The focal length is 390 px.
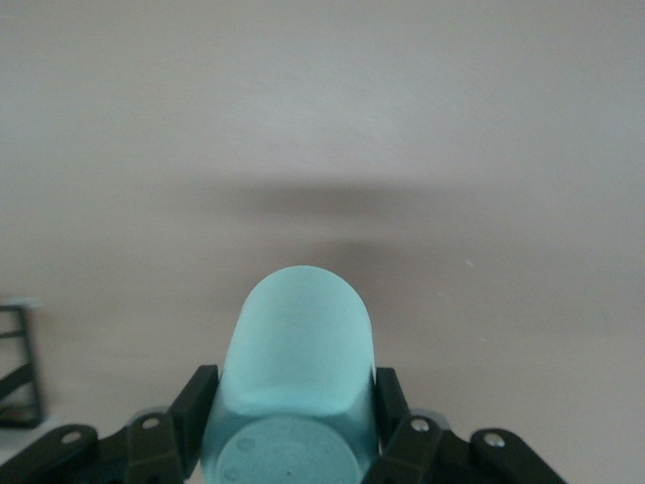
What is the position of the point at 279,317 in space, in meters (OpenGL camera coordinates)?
(-0.019, -0.030, -0.162)

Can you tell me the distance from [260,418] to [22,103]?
1.207 feet

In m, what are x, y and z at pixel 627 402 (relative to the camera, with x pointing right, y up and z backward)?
(0.306, -0.161, -0.392)

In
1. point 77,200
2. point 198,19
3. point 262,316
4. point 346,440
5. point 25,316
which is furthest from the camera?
point 25,316

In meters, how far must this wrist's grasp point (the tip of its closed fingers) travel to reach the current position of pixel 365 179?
0.22

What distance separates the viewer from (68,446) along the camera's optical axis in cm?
10.1

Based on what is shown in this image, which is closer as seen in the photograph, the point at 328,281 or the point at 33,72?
the point at 328,281

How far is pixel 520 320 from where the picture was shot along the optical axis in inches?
14.67

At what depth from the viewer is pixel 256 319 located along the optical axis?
16.8 centimetres

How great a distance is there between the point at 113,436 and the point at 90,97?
1.036ft

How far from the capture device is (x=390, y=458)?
0.09m

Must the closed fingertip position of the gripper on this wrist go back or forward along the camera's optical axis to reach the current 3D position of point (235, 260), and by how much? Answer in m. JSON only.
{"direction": "forward", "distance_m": 0.200}

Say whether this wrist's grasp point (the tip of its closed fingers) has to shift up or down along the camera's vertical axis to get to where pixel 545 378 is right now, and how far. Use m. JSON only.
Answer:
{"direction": "down", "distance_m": 0.075}

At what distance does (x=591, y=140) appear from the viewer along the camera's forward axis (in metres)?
0.33

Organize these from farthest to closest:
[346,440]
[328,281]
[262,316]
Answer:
[328,281] → [262,316] → [346,440]

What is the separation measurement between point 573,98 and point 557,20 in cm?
6.3

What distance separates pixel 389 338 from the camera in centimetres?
37.9

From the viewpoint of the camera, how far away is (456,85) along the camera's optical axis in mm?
325

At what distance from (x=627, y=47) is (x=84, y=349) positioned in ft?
1.84

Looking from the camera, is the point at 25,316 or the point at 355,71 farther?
the point at 25,316

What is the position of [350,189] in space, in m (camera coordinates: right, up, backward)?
(0.022, 0.048, -0.346)

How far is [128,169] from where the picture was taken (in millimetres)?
345

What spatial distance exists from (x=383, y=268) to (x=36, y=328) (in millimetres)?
346

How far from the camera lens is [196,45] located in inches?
12.63

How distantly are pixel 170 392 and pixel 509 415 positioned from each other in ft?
1.14

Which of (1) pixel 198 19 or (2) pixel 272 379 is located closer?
(2) pixel 272 379

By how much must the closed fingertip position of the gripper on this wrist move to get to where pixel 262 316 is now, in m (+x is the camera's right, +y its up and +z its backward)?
(-0.016, 0.029, -0.004)
